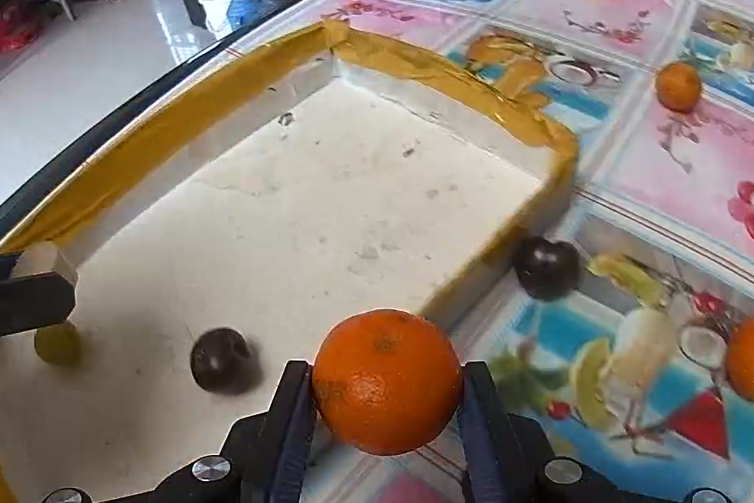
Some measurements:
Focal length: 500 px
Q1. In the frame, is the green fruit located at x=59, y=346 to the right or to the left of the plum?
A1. left

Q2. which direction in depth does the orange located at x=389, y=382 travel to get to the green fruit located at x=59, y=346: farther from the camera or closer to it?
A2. farther

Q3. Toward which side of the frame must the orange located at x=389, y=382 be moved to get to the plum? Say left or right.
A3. left

